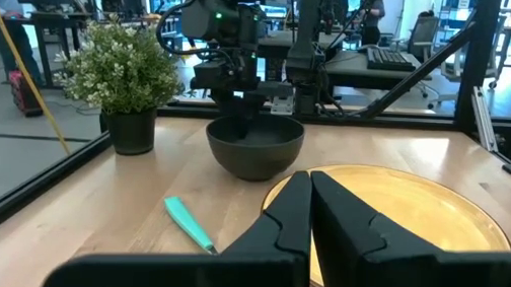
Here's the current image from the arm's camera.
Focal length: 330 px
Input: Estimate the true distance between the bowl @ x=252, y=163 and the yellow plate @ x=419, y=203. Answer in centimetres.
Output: ~23 centimetres
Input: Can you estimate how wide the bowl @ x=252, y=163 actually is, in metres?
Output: 0.13 metres, roughly.
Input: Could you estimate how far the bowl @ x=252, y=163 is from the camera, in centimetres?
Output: Roughly 45 centimetres from the viewpoint.
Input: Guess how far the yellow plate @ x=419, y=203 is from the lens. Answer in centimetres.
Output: Somewhere near 43 centimetres.
